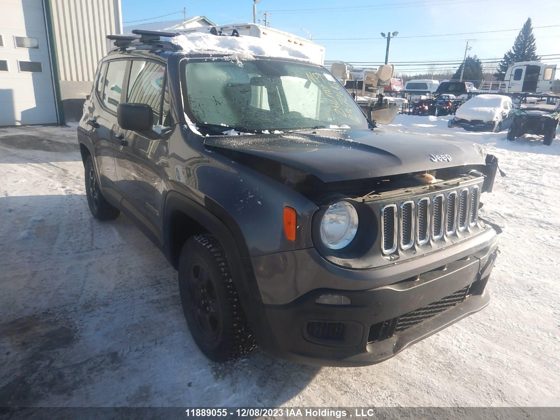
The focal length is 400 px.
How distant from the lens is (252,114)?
116 inches

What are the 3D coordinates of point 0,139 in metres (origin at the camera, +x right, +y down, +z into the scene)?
(-7.07, -1.78, 10.16)

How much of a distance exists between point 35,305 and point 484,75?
72.7 m

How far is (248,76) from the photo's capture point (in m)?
3.15

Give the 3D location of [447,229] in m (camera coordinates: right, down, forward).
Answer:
(0.97, 0.11, 2.32)

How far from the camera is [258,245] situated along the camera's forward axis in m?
1.97

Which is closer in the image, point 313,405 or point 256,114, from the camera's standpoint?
point 313,405

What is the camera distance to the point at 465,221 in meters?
2.45

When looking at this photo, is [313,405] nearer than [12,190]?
Yes

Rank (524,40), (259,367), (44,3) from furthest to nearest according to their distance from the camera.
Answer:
(524,40) → (44,3) → (259,367)

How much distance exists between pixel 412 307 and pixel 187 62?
225cm

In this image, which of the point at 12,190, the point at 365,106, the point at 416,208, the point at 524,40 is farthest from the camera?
the point at 524,40

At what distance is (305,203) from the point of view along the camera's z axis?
1865mm

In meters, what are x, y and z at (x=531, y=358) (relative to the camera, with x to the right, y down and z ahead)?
(1.66, 0.98, 2.65)

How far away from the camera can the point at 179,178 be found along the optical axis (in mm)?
2578

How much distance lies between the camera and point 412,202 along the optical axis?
2.06 m

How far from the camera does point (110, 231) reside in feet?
15.5

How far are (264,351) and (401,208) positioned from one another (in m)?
1.04

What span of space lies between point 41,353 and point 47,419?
0.62 meters

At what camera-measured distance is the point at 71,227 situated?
4801 mm

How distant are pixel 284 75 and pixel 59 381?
8.91 ft

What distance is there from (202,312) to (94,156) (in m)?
2.79

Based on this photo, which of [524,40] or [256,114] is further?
[524,40]
